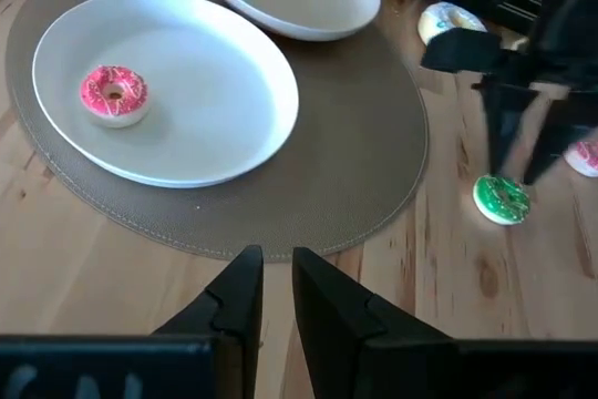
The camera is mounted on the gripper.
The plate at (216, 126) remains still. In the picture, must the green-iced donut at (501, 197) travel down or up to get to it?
up
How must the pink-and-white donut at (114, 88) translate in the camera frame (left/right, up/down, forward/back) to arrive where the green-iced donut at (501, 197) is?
right: 329 mm, down: 81 mm, forward: 58 mm
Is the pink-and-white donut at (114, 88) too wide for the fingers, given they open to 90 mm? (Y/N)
N
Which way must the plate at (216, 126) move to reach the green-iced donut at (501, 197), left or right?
right
